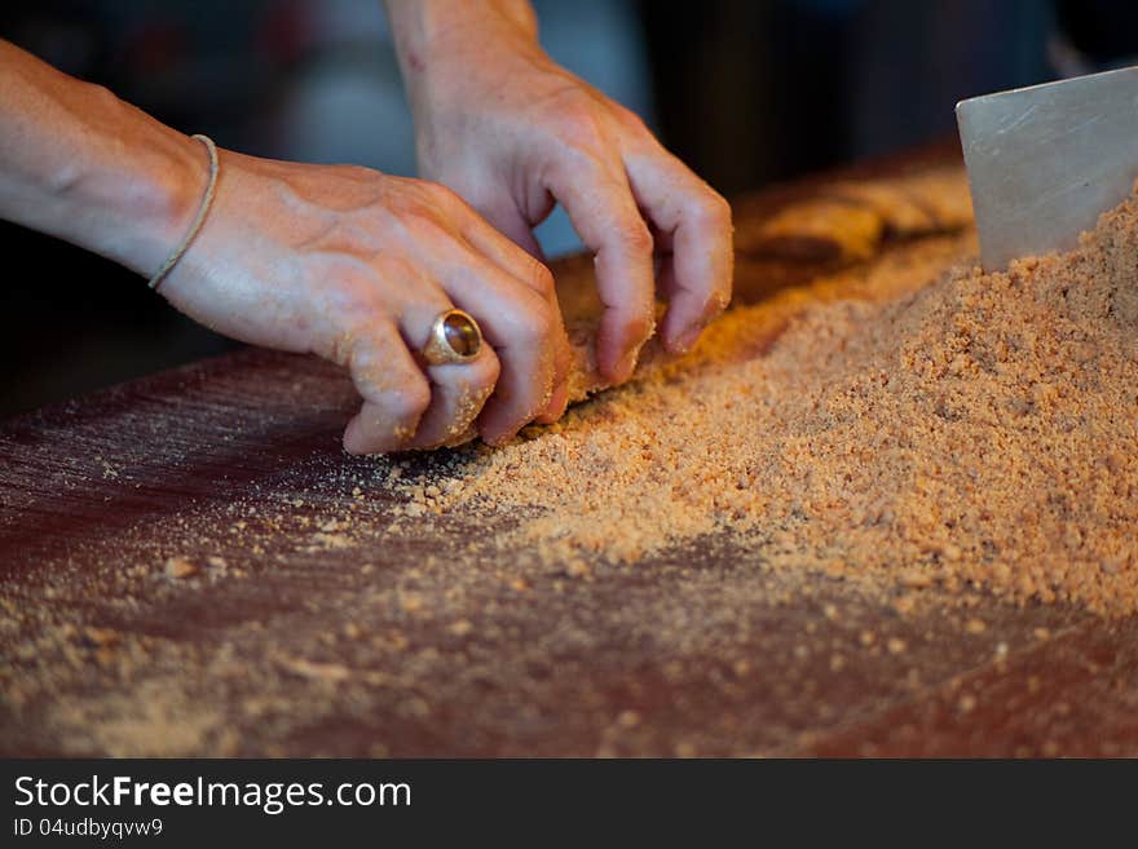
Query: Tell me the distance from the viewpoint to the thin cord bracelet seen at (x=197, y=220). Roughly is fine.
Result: 58 centimeters
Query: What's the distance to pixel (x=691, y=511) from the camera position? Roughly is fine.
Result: 59 centimeters
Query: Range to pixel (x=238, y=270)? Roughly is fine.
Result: 59 centimeters
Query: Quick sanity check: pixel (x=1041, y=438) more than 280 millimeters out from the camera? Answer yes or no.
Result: Yes
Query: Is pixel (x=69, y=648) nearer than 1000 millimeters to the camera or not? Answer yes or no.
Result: Yes
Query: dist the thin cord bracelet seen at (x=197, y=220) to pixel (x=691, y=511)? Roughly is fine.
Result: 19 centimeters
